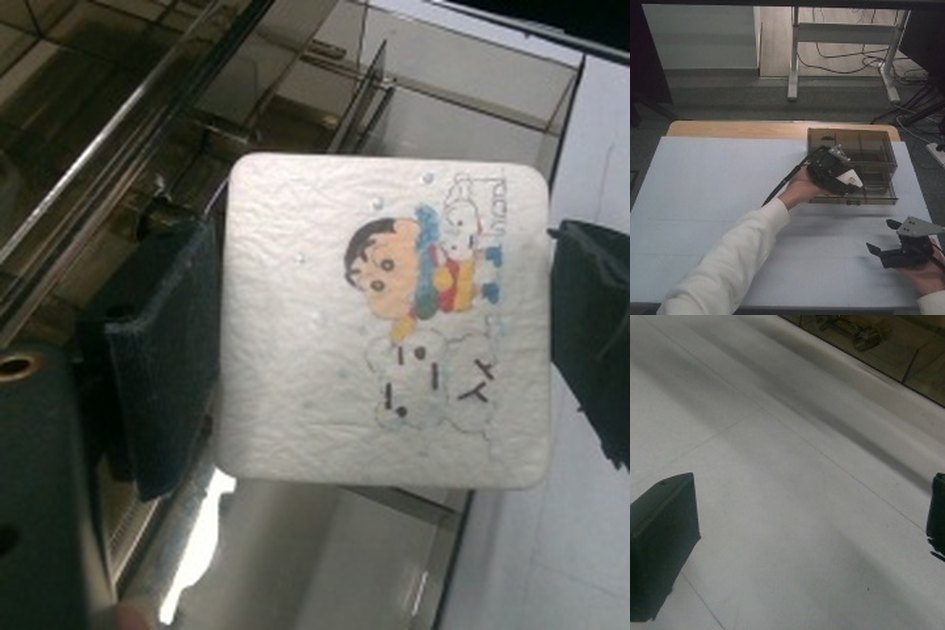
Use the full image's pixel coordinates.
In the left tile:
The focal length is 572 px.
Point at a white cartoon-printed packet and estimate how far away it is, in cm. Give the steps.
Position in the image: (387, 321)
Edge pixels: (220, 315), (550, 328)
Span in pixels = sqrt((550 - 220)^2 + (328 - 315)^2) = 330 px
Physical span: about 5.4 cm
Depth = focal length * physical span / span in pixels = 572 * 5.4 / 330 = 9.4 cm
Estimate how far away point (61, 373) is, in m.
0.071
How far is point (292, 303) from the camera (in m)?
0.093
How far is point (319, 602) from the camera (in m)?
0.165
